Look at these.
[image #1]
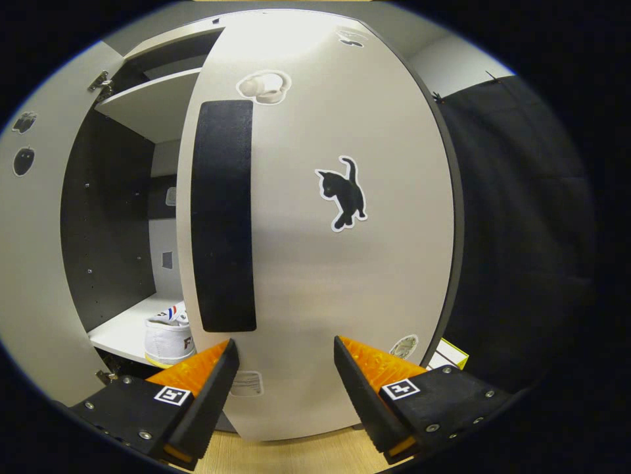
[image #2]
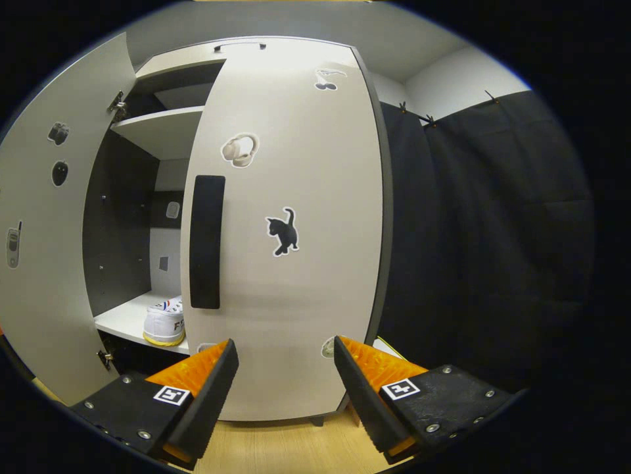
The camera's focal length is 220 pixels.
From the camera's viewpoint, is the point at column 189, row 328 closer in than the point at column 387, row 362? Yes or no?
No.
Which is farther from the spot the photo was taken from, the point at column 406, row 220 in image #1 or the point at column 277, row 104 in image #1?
The point at column 406, row 220 in image #1.
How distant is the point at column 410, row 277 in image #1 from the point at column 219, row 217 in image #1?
158 mm.
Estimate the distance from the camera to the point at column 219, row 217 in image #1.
120 mm.
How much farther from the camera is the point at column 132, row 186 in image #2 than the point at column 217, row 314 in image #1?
218 mm.
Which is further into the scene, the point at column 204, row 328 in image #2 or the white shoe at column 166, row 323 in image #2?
The white shoe at column 166, row 323 in image #2.
